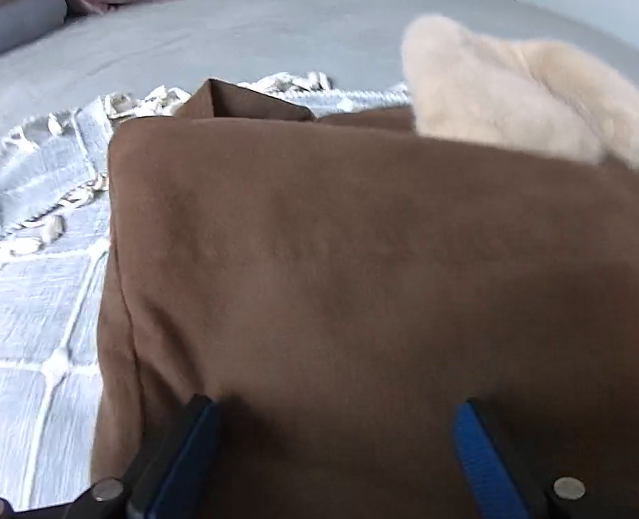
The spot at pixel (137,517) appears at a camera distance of 6 centimeters.
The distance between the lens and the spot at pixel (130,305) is 12 centimeters.
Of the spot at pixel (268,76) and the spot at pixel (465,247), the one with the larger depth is the spot at pixel (268,76).
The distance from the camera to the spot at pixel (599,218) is 14 centimeters.
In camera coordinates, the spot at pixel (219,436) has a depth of 10 centimeters.
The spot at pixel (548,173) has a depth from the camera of 15 centimeters.
